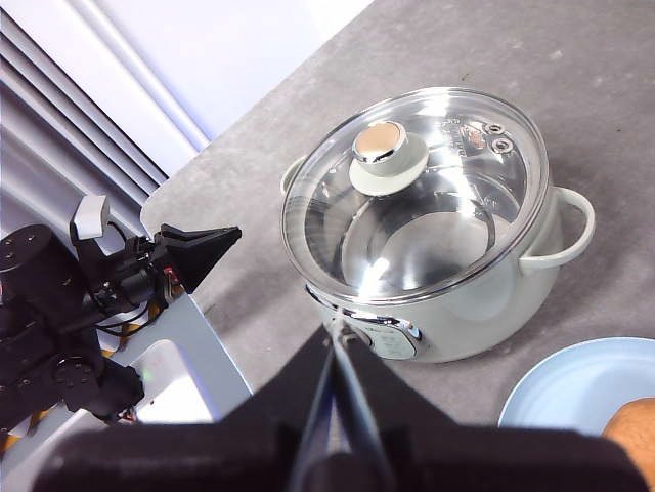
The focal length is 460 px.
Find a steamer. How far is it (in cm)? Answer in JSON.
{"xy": [450, 308], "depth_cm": 35.4}
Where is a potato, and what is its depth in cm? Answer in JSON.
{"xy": [635, 432], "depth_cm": 30.7}
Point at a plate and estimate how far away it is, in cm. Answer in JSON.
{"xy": [573, 396], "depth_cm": 38.0}
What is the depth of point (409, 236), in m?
0.52
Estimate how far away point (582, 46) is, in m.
0.61
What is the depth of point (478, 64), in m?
0.67
